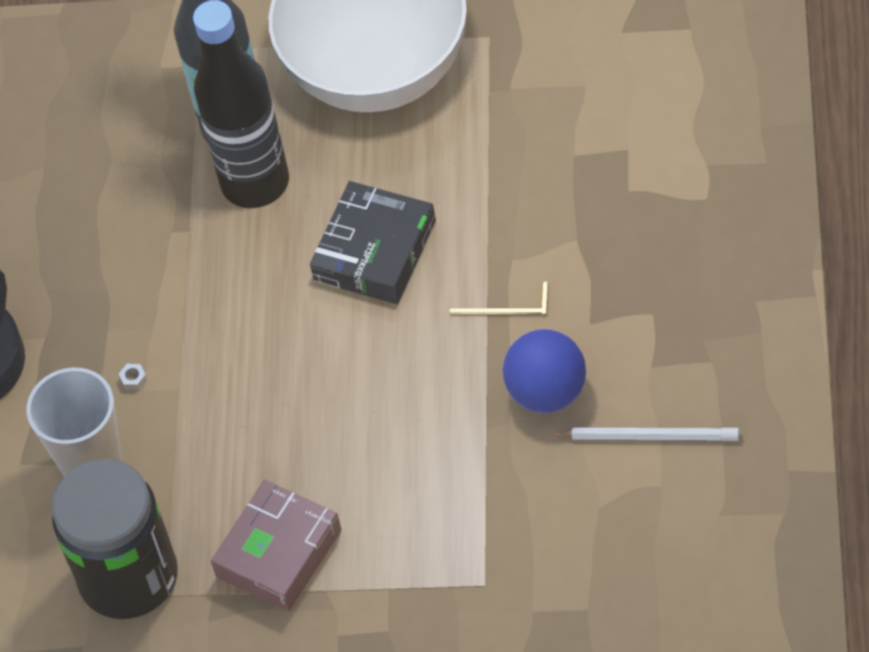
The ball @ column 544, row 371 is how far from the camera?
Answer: approx. 2.70 m
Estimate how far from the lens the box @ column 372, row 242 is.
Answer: approx. 2.82 m
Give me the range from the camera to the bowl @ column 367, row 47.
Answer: approx. 2.96 m
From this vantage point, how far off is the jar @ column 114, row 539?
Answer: approx. 2.59 m
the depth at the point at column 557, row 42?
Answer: approx. 2.95 m
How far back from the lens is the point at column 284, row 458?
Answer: approx. 2.76 m
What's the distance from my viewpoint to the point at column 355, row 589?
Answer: approx. 2.69 m
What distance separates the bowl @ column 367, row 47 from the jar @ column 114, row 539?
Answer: approx. 0.58 m
